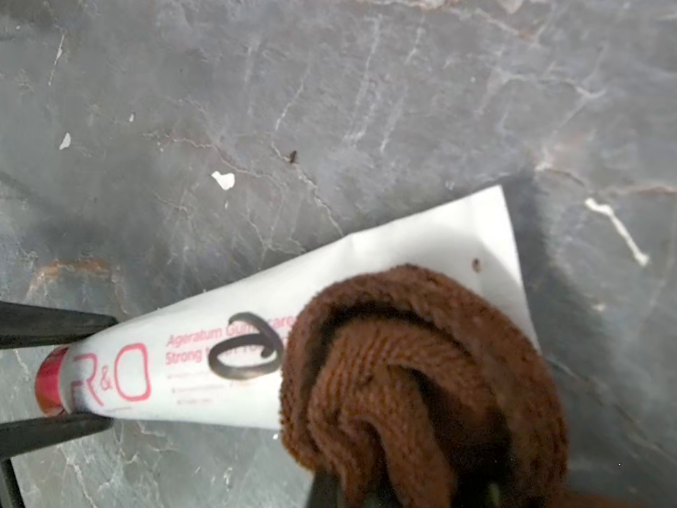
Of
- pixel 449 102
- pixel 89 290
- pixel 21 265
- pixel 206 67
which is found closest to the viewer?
pixel 449 102

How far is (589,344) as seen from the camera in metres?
0.091

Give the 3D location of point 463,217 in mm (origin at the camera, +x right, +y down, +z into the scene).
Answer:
(28, -8, 100)

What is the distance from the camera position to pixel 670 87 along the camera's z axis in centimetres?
8.3

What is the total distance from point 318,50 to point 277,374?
0.284 ft

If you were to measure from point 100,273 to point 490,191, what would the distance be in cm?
16.9

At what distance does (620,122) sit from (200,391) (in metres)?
0.113

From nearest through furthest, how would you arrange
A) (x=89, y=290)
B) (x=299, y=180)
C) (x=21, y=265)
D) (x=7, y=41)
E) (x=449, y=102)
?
(x=449, y=102), (x=299, y=180), (x=89, y=290), (x=21, y=265), (x=7, y=41)

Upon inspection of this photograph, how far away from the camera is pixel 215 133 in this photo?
15.8 centimetres

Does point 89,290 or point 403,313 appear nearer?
point 403,313

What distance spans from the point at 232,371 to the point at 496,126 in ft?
0.274

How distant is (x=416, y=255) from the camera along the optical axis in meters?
0.104

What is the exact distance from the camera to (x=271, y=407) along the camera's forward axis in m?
0.111

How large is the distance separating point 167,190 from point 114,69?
0.222 feet

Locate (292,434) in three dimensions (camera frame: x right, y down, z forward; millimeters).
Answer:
(-9, 32, 91)

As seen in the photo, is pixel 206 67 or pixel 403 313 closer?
pixel 403 313

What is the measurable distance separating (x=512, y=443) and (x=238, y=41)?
139mm

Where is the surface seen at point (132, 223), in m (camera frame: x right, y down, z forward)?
(-0.083, -0.012, 0.185)

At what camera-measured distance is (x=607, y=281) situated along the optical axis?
0.089m

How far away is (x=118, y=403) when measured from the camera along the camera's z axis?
134 millimetres

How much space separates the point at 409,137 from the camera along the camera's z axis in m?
0.114

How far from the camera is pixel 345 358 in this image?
8.7 centimetres
